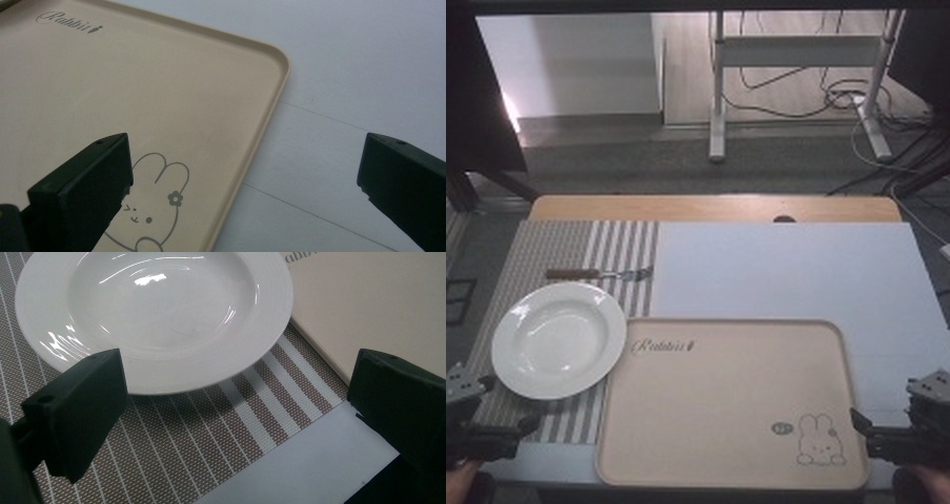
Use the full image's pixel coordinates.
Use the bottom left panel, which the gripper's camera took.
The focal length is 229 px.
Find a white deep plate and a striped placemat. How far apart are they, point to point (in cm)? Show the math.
White deep plate: pixel (158, 310), depth ≈ 20.5 cm
Striped placemat: pixel (173, 445), depth ≈ 15.4 cm
Gap in the image plane ≈ 11.0 cm
Depth gap = 20.5 − 15.4 = 5.1 cm
Distance = √(gap in the image plane² + depth gap²) = √(11.0² + 5.1²) = 12.1 cm
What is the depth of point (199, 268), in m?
0.23
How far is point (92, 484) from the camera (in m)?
0.14
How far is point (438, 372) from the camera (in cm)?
20.1
